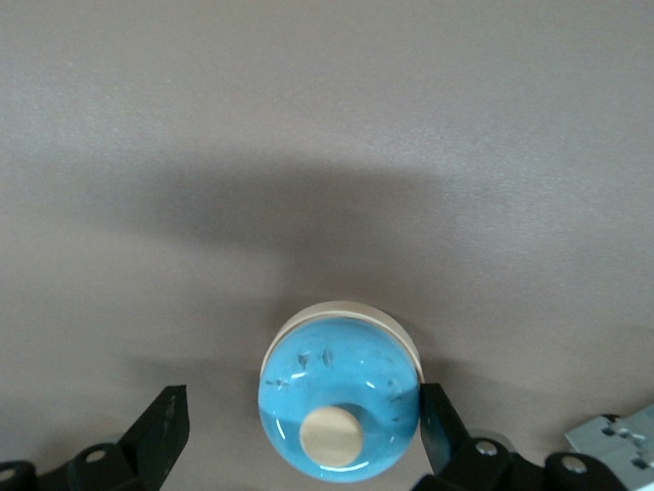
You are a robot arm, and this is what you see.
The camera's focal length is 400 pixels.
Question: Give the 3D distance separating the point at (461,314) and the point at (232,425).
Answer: ~0.107 m

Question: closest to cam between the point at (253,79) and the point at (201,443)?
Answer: The point at (253,79) is in front.

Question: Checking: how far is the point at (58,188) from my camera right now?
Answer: It's 0.165 m away.

